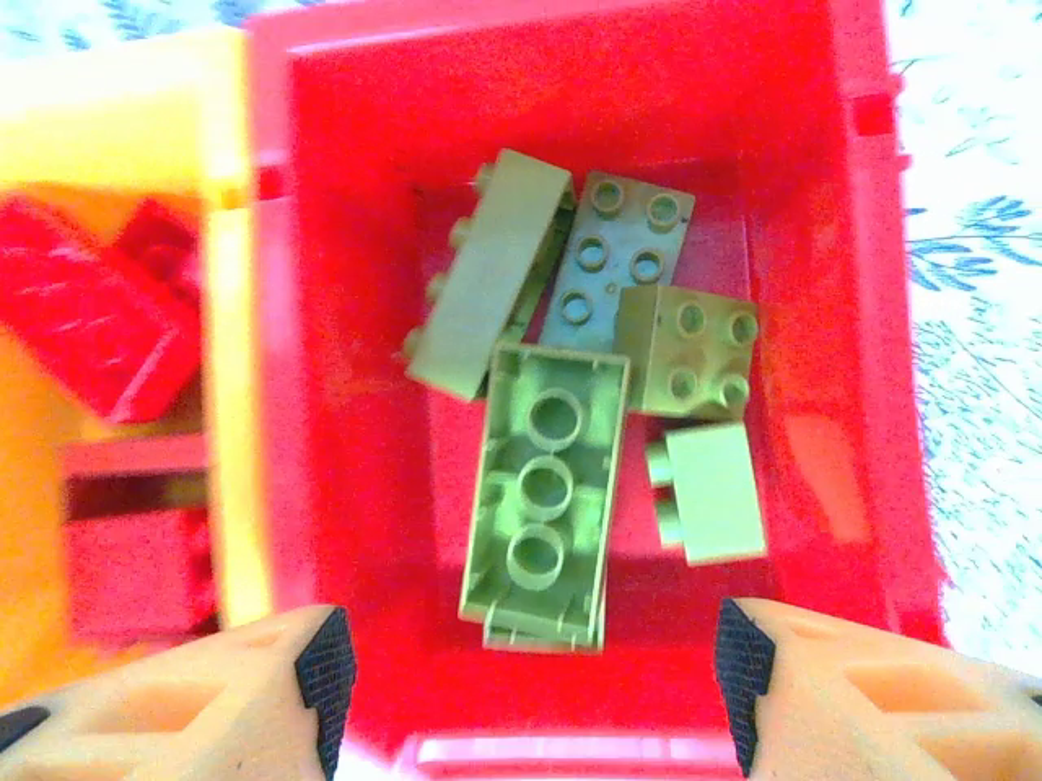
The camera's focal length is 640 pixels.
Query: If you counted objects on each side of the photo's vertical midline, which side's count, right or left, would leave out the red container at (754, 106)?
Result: Left.
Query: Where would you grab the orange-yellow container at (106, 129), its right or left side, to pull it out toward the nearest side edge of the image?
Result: Left.
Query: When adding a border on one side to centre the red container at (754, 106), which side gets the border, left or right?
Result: Right.
